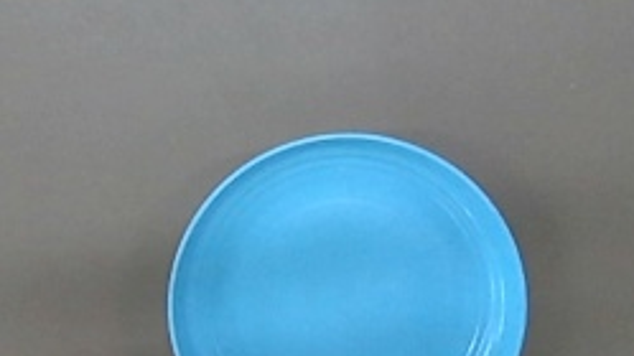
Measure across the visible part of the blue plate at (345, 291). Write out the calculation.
Real span ≈ 19.7 cm
Edge pixels: (169, 307), (525, 307)
Span in the image = 525 − 169 = 356 px
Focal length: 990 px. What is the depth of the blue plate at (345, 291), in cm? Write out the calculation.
Distance = focal length × real span ÷ span in the image = 990 × 19.7 ÷ 356 = 54.8 cm
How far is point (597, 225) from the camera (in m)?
0.560
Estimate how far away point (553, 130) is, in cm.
55.4
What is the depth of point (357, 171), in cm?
55.3
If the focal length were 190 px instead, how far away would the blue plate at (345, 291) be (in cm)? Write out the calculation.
Distance = focal length × real span ÷ span in the image = 190 × 19.7 ÷ 356 = 10.5 cm
